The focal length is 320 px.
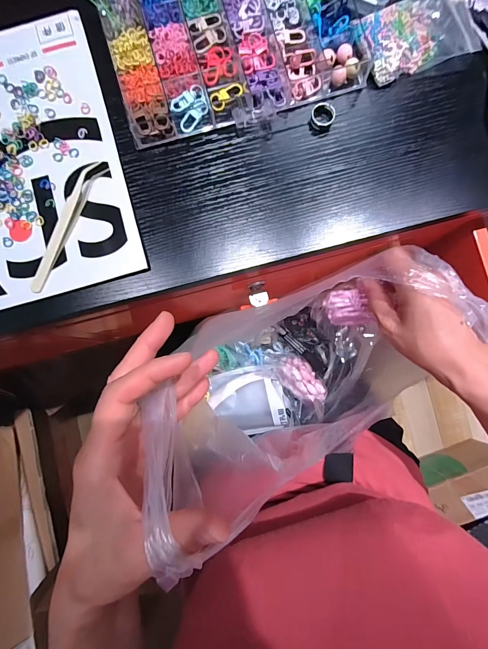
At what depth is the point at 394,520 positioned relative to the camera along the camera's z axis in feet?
0.74

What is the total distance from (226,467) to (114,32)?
386 mm

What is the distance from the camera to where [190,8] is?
0.28m

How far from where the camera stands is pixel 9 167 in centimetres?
27.9

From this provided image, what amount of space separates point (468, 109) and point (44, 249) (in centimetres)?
38.8

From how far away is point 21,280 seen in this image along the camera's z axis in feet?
0.89

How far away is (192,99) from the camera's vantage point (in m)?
0.28

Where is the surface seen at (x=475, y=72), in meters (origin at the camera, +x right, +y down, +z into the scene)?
(0.204, -0.222, 0.281)

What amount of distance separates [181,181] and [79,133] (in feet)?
0.32

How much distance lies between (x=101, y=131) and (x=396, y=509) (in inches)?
15.50

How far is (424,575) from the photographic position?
0.19 metres

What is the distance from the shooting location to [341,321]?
396 millimetres

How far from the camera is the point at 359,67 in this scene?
0.27m

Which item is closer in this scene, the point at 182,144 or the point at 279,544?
the point at 279,544

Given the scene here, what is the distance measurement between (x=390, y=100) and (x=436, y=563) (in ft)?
1.19

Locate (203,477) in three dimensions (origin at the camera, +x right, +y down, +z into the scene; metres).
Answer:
(-0.030, 0.115, 0.236)

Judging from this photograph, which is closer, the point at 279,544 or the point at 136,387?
the point at 136,387

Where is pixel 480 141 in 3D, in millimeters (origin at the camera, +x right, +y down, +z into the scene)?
(211, -162, 283)

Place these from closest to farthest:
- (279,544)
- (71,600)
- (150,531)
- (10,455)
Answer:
(150,531) → (71,600) → (279,544) → (10,455)

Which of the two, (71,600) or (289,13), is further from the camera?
(289,13)

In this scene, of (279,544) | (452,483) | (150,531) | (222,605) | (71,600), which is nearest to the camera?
(150,531)

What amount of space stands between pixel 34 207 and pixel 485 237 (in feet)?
1.41

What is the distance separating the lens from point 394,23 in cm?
27.3
